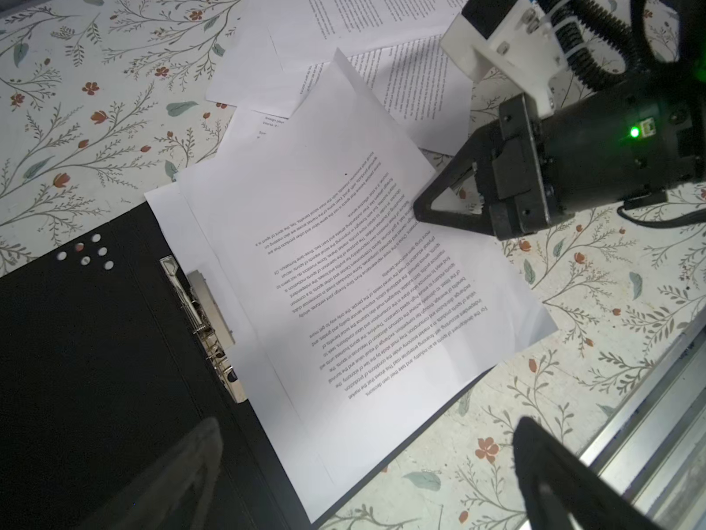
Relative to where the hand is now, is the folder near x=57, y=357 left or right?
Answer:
Left.
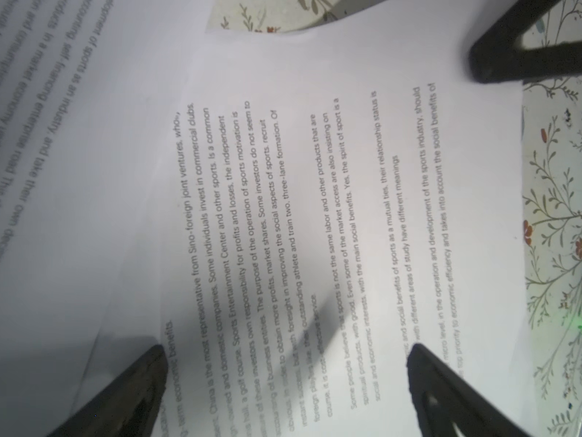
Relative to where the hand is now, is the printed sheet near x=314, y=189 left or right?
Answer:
Right.
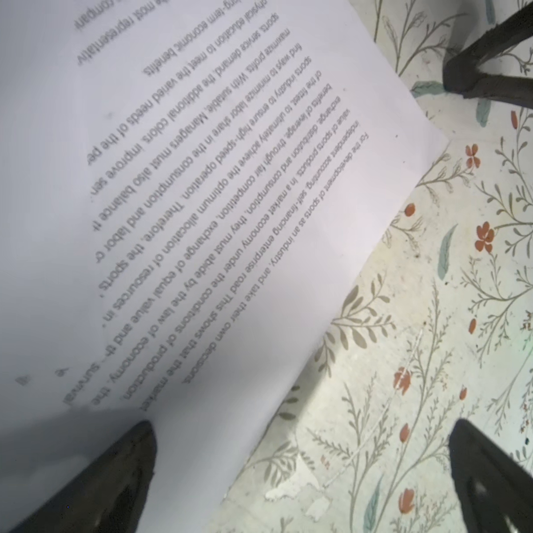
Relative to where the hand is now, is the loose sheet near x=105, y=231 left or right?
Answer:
Left.
